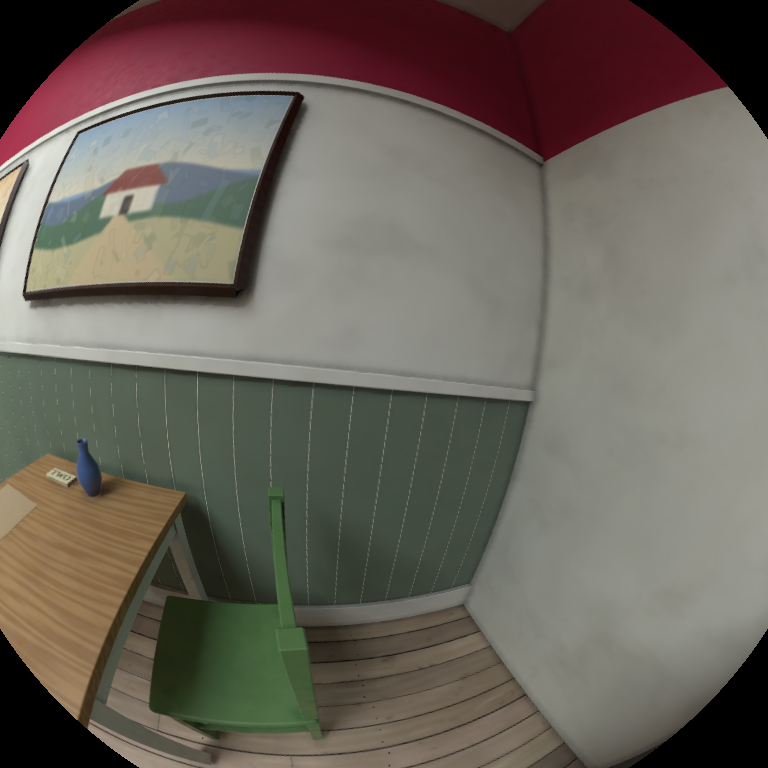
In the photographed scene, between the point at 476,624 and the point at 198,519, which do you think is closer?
the point at 198,519

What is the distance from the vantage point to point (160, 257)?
50.4 cm

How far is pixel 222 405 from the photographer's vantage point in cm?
65.8

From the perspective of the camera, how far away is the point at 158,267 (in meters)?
0.508

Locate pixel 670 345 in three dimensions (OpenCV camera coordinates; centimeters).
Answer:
(71.8, -9.7, 41.3)

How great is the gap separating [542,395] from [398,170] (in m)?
0.899

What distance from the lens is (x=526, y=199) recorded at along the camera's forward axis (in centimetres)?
79.6

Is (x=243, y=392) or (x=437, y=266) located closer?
(x=243, y=392)

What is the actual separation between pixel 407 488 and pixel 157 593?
3.992ft

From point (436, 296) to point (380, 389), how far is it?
1.041 ft

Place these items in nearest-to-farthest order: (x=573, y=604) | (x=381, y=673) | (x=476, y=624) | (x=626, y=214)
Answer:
(x=626, y=214)
(x=573, y=604)
(x=381, y=673)
(x=476, y=624)

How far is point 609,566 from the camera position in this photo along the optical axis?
46.8 cm

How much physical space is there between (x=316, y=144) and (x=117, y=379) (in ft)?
3.037

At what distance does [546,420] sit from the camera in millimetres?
844

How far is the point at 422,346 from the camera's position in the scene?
30.77 inches

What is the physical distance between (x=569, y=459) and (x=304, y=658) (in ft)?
2.856

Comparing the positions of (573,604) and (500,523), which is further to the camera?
(500,523)

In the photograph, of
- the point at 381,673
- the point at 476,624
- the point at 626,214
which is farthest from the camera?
the point at 476,624

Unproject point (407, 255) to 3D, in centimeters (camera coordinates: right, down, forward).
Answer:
(6.7, -36.7, 72.4)

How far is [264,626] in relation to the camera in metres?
0.488

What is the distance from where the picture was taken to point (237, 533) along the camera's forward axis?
0.723m

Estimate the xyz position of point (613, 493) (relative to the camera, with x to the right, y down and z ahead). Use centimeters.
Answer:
(64.4, 30.7, 53.7)

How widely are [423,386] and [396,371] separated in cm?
8.9
